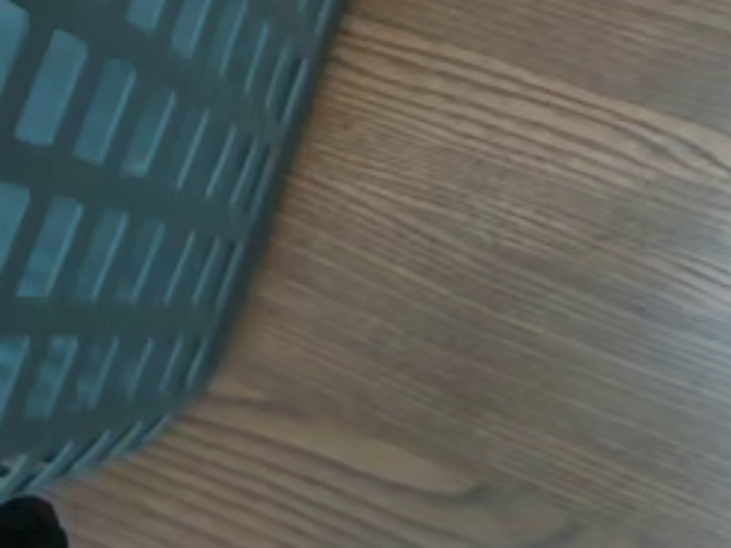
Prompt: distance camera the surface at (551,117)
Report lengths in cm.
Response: I'd say 38.5 cm.

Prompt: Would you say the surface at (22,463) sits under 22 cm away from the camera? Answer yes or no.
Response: No.

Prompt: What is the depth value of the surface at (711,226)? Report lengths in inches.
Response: 14.2 in.

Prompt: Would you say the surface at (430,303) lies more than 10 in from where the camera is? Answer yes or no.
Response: Yes.

